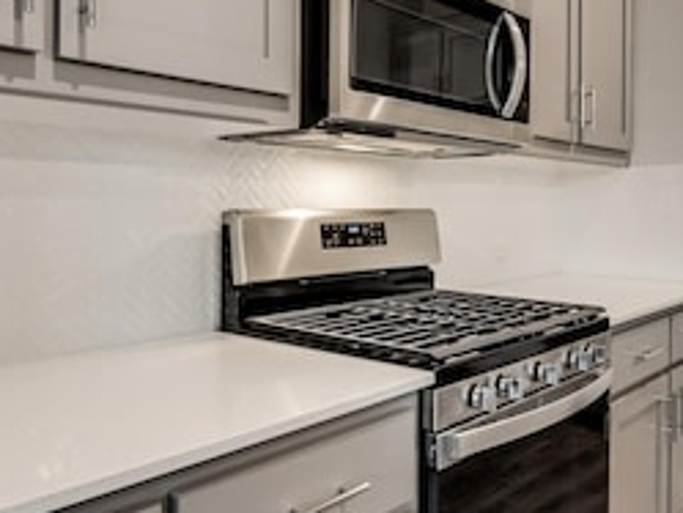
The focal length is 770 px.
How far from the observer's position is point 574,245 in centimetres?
335

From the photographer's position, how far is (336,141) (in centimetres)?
188

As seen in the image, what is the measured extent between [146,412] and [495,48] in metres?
1.33

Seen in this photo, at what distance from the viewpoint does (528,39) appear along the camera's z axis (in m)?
2.15

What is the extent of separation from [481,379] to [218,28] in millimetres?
836

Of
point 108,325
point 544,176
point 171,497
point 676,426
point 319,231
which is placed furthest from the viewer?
point 544,176

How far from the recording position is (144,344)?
172cm

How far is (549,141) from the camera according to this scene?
101 inches

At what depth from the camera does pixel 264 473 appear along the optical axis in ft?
3.75

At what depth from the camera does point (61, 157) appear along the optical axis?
1571 mm

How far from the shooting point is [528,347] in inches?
65.7

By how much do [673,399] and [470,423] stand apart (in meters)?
1.37

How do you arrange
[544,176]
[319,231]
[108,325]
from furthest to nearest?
[544,176] > [319,231] > [108,325]

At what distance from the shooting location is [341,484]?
127cm

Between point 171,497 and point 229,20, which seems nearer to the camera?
point 171,497

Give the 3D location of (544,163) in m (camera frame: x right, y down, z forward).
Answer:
(0.83, -0.38, 3.06)

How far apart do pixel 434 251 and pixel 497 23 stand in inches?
28.7

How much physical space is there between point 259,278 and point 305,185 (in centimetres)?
36

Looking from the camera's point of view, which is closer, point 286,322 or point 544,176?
point 286,322

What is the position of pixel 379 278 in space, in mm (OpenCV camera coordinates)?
(119, 57, 2223)

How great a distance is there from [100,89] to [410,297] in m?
1.20

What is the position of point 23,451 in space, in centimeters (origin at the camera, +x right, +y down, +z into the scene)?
(-39, 24, 102)

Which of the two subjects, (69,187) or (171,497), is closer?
(171,497)
